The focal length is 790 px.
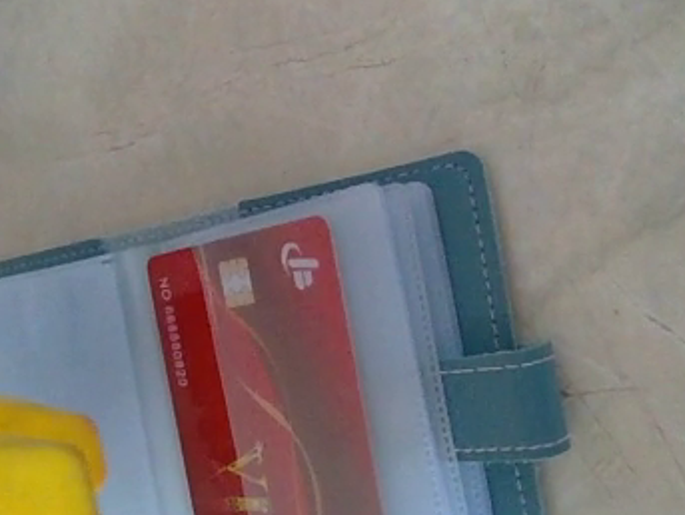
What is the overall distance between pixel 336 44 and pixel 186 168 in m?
0.049

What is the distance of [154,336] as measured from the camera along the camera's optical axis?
19.3 centimetres

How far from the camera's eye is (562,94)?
163mm

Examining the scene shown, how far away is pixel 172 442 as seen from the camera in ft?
0.630

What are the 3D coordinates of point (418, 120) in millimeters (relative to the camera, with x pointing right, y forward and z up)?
(16, 174, 30)

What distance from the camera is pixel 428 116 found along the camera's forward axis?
0.174m

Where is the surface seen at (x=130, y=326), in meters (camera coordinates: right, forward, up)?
(-0.054, 0.196, -0.018)

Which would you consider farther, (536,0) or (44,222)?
(44,222)

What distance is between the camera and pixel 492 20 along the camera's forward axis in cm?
16.7

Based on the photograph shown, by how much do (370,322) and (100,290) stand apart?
0.076m

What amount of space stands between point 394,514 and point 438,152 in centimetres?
7.8

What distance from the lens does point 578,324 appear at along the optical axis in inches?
6.41

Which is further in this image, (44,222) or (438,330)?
(44,222)

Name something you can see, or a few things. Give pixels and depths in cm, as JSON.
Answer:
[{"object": "red card", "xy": [262, 410], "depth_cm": 17.8}, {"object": "teal card holder", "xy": [492, 310], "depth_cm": 16.4}]

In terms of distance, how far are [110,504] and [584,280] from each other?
13.1 centimetres

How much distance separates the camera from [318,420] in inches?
6.76

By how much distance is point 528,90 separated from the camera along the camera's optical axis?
0.542ft

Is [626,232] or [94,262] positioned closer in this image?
[626,232]
